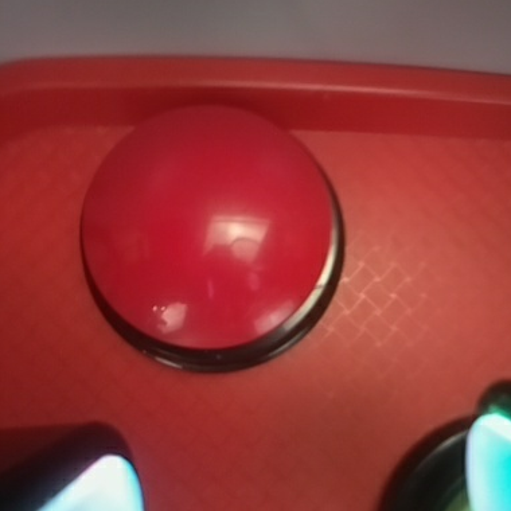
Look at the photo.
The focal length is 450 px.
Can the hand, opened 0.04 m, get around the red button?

No.

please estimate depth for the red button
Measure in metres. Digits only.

0.119

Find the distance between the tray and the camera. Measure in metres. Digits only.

0.170

